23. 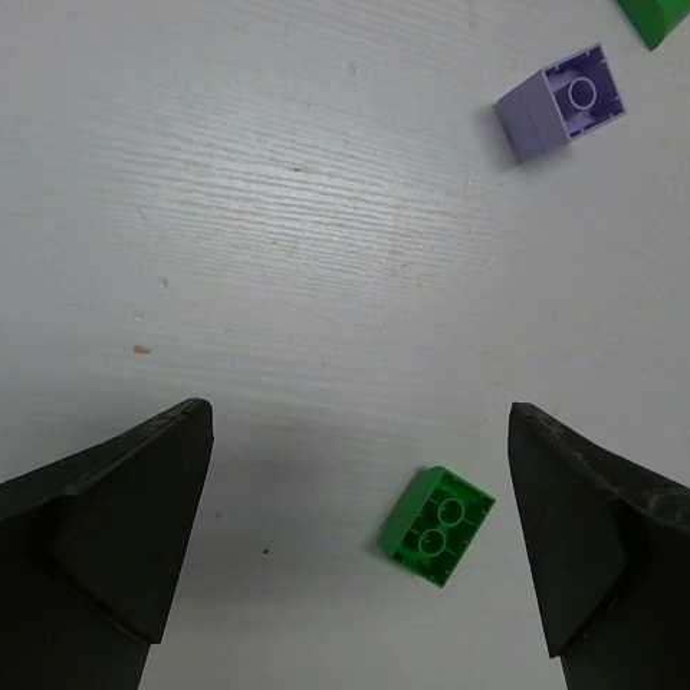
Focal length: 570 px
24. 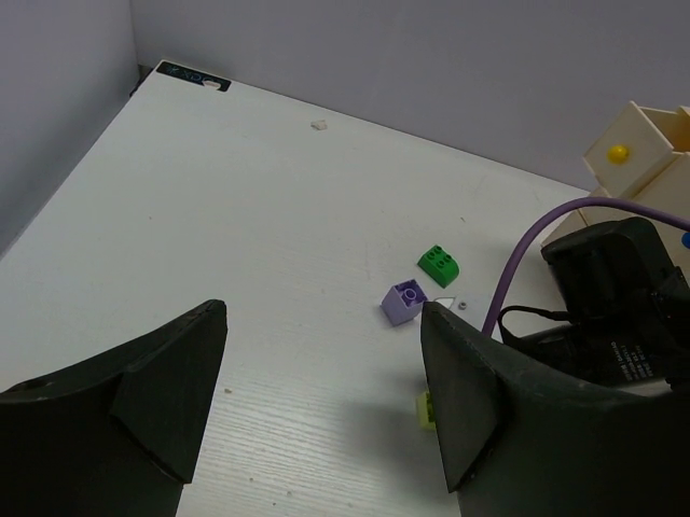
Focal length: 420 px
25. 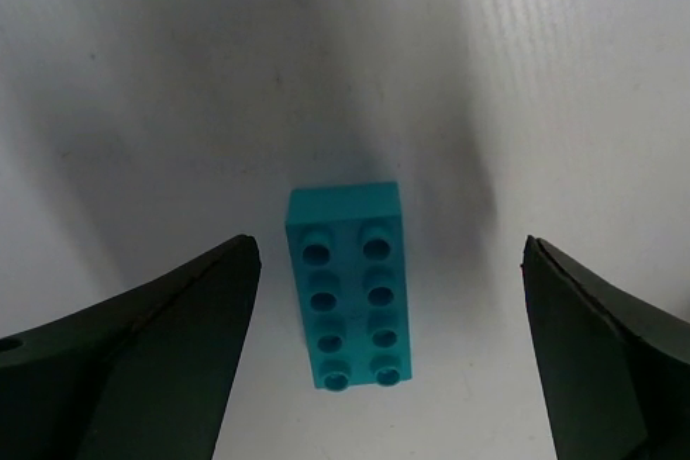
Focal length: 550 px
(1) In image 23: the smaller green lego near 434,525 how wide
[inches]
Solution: 1.5
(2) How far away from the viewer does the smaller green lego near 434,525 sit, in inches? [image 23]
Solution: 10.0
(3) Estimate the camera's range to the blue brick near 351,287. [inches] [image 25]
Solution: 6.2
